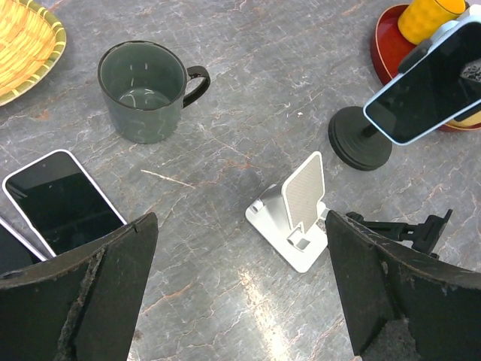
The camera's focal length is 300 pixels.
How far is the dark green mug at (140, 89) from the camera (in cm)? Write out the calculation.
Actual size ≈ 10.4 cm
Opposite edges: (114, 123), (171, 52)
Size in the image = √((171 − 114)² + (123 − 52)²) = 91 px
Depth = focal length × actual size ÷ size in the image = 300 × 10.4 ÷ 91 = 34.3 cm
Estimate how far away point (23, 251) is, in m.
0.291
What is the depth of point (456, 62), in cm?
28.9
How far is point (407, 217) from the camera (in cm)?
45.8
